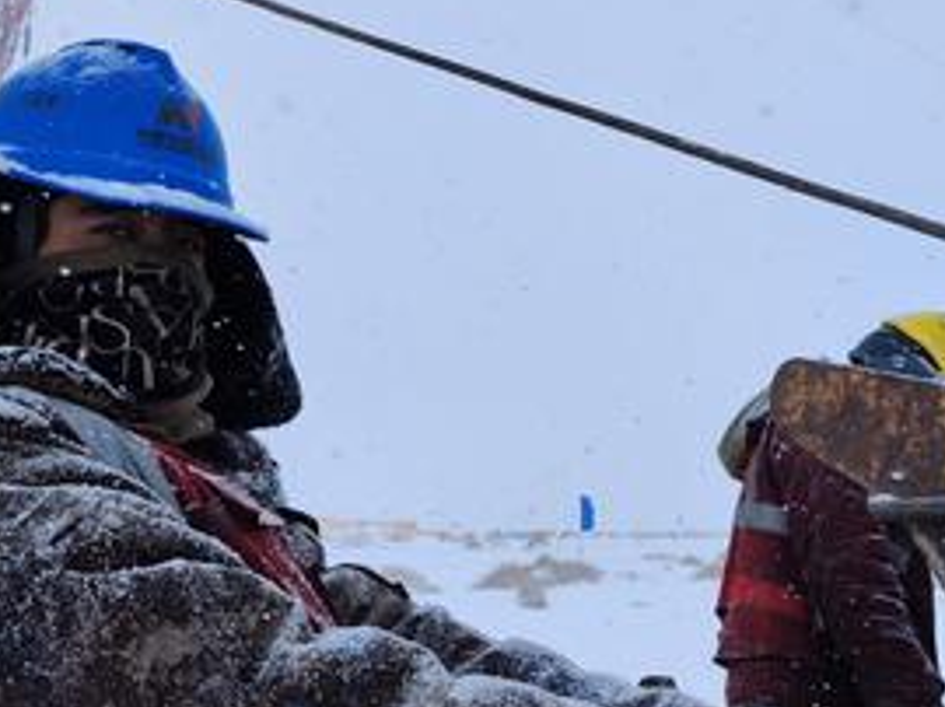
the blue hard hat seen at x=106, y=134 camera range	73.4 inches.
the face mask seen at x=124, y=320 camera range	71.7 inches.
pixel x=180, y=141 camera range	74.7 inches.
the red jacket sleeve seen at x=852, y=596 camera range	106.1 inches.
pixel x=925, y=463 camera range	78.9 inches.
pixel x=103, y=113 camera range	73.7 inches.
